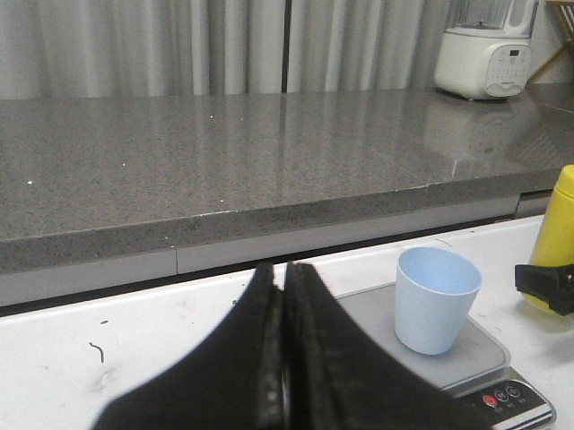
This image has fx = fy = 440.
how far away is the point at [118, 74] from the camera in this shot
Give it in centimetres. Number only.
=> 105.8
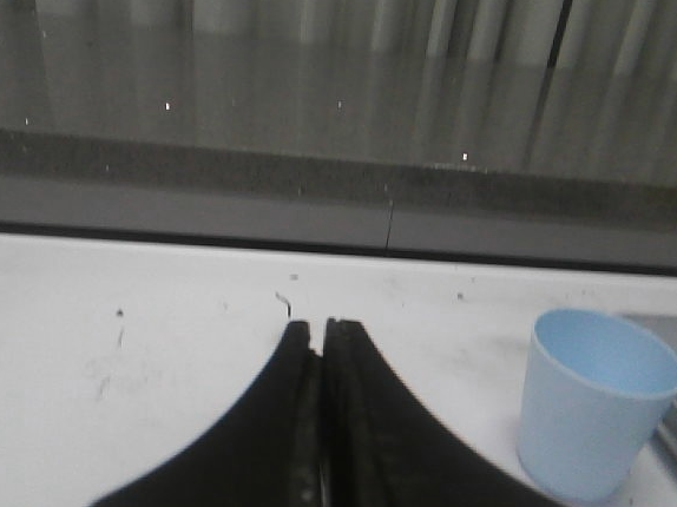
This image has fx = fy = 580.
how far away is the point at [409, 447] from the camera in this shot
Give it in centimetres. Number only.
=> 7.2
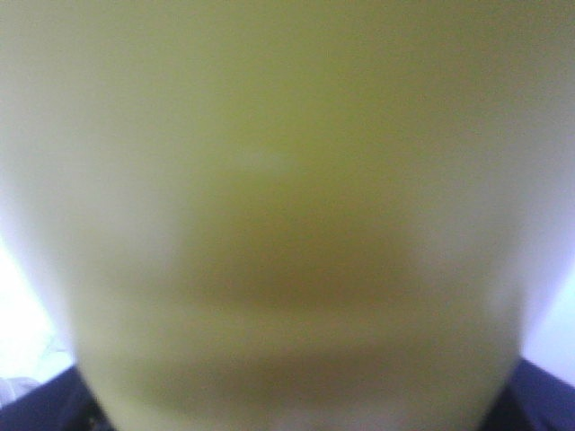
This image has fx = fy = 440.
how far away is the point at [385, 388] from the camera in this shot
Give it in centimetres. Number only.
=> 7.3
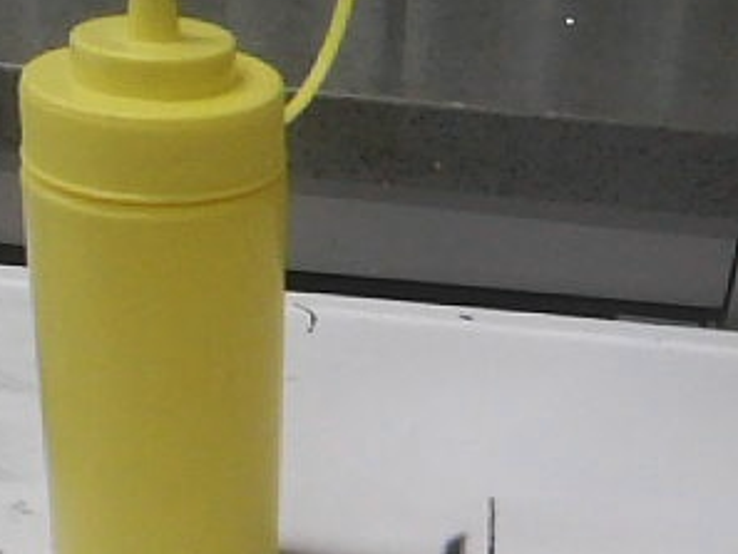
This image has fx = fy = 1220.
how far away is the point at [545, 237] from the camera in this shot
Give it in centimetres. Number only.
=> 54.7
